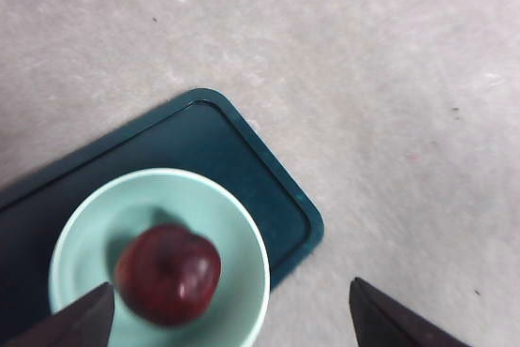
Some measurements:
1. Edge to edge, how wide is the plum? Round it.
About 6 cm, judging by the image.
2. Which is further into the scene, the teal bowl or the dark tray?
The dark tray, it's more distant.
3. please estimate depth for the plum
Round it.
Roughly 24 cm.
